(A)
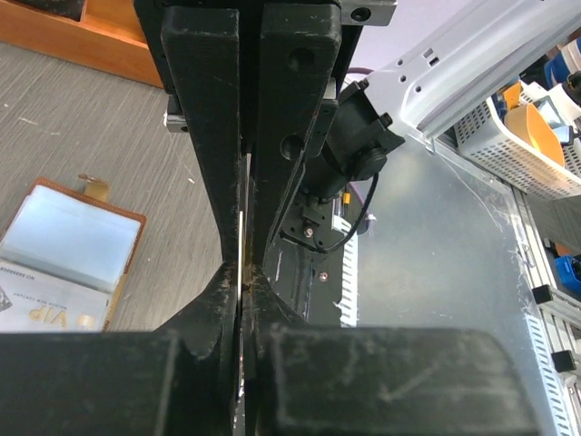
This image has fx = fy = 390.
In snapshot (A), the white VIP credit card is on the left.
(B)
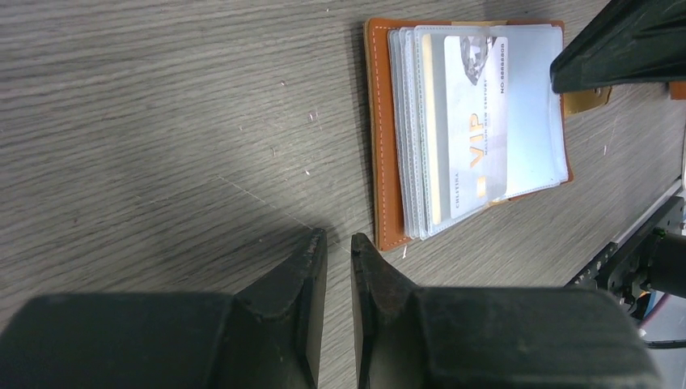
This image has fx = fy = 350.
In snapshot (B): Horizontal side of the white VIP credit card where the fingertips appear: left
